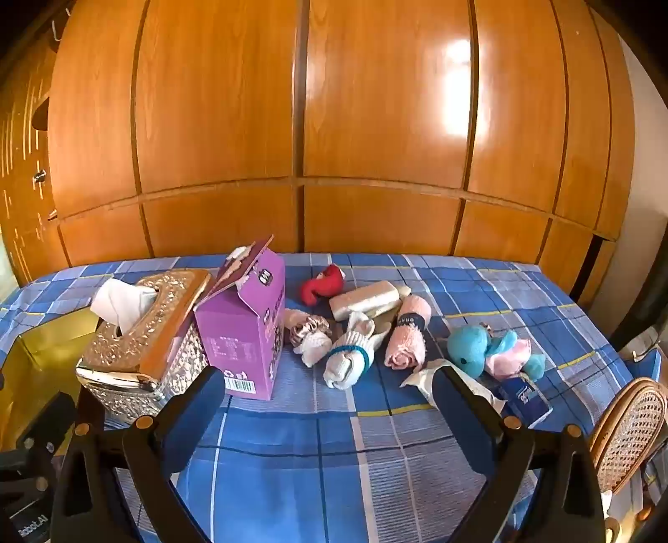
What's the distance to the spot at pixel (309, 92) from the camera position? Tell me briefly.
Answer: In this image, the depth of the spot at pixel (309, 92) is roughly 38.3 centimeters.
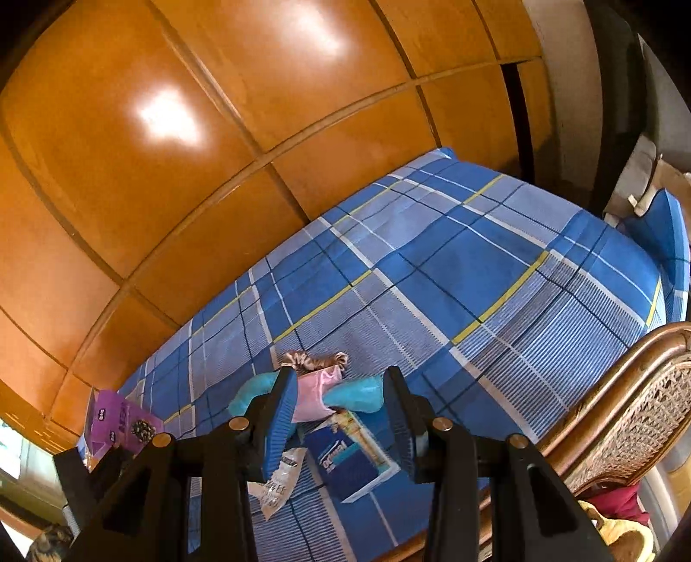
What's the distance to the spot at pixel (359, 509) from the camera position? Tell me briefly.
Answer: In this image, the depth of the spot at pixel (359, 509) is roughly 17.3 centimeters.
